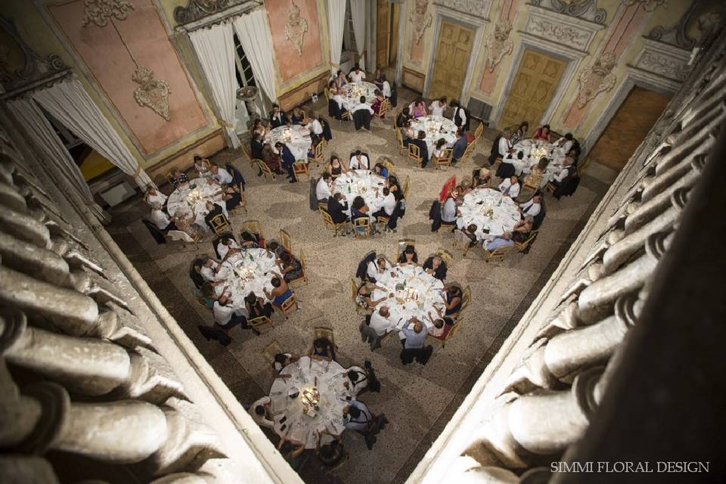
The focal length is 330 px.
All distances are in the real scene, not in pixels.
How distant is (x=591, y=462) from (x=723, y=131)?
3.46ft

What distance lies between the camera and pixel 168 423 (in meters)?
1.35

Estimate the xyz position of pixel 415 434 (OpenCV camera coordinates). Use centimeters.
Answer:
(70, 257, 440)

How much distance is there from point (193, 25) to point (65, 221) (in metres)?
5.02

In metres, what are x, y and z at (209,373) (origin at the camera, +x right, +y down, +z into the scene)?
(-1.18, 1.02, 2.53)

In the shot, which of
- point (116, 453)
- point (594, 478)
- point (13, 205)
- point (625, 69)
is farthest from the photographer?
point (625, 69)

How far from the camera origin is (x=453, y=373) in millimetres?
4887

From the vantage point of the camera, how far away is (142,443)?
1128mm

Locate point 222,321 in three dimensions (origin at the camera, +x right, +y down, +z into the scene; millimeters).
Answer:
(-2041, 1150, 4785)

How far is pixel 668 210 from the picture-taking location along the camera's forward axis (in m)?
1.61

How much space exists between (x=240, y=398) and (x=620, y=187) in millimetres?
5932

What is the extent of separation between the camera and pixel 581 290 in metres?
2.09

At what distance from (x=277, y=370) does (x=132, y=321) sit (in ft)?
8.05

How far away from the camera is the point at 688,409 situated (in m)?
0.43

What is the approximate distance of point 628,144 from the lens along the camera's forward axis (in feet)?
23.0

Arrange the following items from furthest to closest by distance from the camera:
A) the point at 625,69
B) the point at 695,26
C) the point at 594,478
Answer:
the point at 625,69, the point at 695,26, the point at 594,478

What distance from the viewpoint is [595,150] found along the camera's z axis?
24.1 feet

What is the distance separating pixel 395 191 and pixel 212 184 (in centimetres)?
344

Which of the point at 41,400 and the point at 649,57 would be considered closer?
the point at 41,400

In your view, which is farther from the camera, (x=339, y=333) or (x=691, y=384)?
(x=339, y=333)

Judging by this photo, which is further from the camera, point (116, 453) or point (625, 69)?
point (625, 69)

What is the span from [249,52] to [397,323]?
267 inches

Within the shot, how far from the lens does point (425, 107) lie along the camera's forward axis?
25.1 ft
